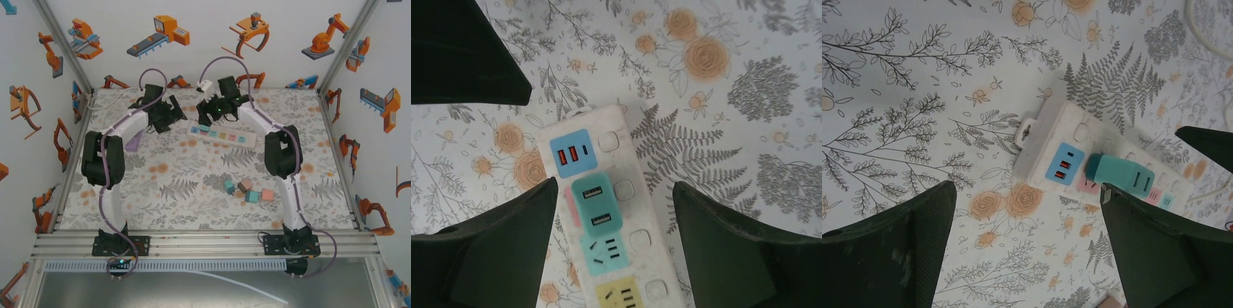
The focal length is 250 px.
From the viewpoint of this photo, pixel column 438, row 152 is 10.0 in away.
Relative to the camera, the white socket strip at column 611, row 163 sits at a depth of 8.2 in.
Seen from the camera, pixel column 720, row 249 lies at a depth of 3.2 in.
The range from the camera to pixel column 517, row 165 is 9.7 in.
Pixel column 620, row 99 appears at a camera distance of 9.5 in.
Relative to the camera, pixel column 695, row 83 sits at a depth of 9.3 in.
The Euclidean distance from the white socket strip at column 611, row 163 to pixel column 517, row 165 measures 4.0 in.
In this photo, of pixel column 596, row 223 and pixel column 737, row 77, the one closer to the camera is pixel column 596, row 223.
